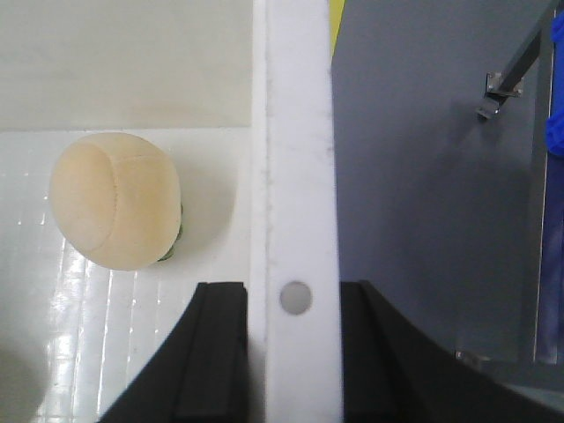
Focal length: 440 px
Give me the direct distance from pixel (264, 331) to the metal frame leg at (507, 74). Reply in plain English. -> approx 51.2 in
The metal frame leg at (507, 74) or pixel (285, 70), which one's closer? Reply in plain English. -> Going with pixel (285, 70).
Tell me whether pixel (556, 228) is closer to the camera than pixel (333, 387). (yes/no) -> no
